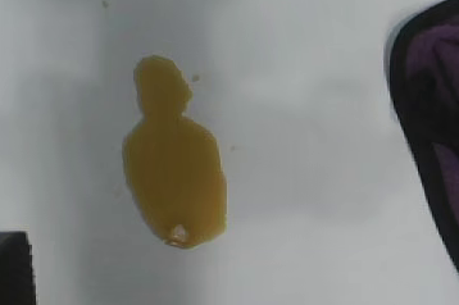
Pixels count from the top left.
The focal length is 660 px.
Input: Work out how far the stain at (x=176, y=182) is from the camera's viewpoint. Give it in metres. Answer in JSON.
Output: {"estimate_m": 0.287}
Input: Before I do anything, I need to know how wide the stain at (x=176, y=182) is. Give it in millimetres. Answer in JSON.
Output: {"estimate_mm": 45}
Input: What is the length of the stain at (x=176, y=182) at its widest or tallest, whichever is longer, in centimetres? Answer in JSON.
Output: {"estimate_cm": 8.7}
